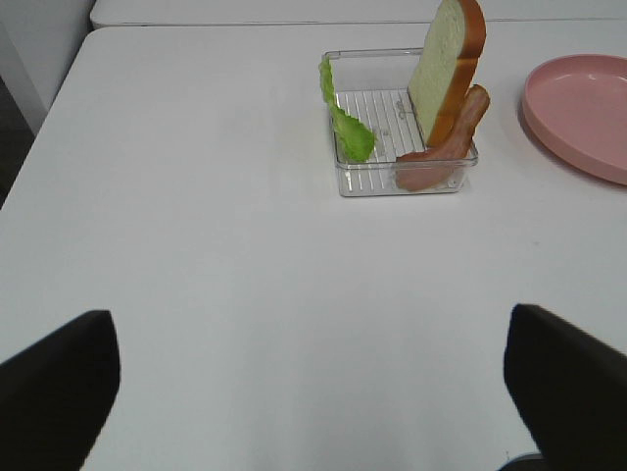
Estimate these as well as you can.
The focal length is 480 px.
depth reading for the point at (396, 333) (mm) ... 384
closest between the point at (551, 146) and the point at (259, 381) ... point at (259, 381)
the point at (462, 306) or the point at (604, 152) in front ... point at (462, 306)
